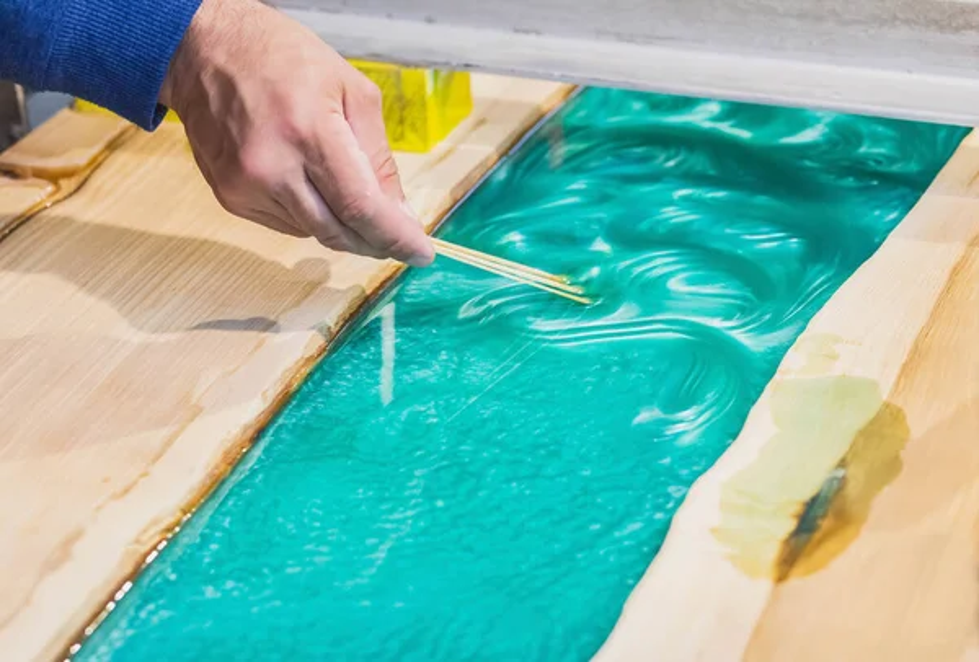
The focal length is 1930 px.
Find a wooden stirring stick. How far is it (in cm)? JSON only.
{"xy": [511, 271], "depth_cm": 103.5}
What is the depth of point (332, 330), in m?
1.006
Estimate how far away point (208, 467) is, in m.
0.912
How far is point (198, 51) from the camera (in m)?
0.925
